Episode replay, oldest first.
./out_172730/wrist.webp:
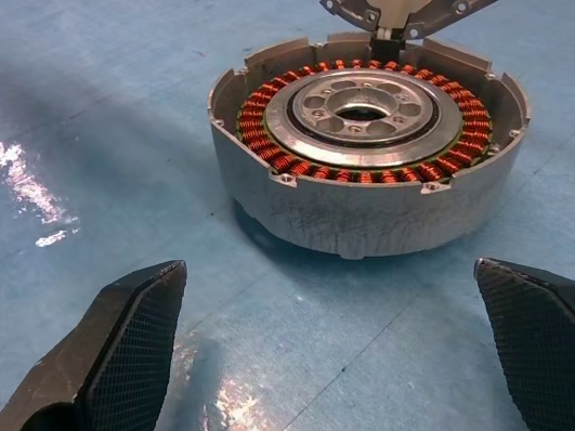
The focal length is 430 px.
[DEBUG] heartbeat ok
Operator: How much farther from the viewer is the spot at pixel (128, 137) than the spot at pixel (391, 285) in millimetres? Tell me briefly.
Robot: About 62 mm further away.
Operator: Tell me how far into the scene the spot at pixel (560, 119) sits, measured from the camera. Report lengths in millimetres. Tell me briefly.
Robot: The camera is 180 mm from the spot at pixel (560, 119).
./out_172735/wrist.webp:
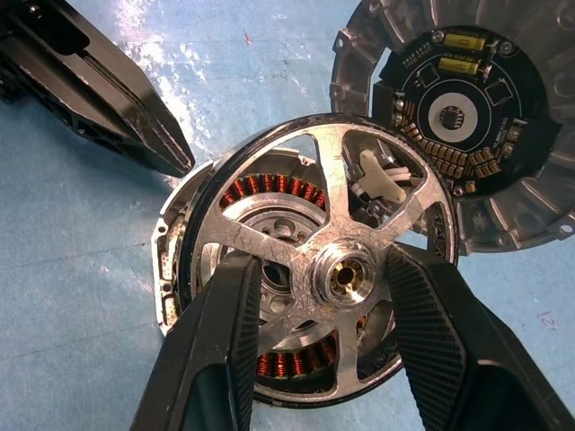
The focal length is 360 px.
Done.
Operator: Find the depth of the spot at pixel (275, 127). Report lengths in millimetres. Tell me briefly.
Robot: 89 mm from the camera.
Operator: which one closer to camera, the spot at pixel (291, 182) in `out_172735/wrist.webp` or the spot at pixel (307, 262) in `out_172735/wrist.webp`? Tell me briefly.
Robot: That's the spot at pixel (307, 262) in `out_172735/wrist.webp`.
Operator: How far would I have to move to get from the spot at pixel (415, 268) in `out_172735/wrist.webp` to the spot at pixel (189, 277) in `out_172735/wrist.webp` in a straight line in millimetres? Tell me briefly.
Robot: Best guess: 54 mm.
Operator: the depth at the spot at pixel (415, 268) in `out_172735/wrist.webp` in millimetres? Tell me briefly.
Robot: Looks like 81 mm.
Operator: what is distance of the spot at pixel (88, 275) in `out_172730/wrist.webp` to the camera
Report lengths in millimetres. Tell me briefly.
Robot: It's 134 mm away.
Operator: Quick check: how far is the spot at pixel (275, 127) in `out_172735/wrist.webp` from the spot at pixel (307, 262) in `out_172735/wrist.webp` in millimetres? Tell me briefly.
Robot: My estimate is 35 mm.
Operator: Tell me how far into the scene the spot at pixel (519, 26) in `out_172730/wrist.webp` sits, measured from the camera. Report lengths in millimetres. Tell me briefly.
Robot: It's roughly 245 mm from the lens.
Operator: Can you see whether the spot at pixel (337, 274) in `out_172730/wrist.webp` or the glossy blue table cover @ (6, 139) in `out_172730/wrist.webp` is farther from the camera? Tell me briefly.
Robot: The glossy blue table cover @ (6, 139) in `out_172730/wrist.webp`, I'd say.
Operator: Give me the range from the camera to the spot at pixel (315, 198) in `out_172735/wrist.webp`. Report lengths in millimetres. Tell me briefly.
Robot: Depth: 143 mm.
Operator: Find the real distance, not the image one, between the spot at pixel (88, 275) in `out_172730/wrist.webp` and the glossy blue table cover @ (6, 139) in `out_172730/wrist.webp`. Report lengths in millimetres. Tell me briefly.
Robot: Close to 103 mm.
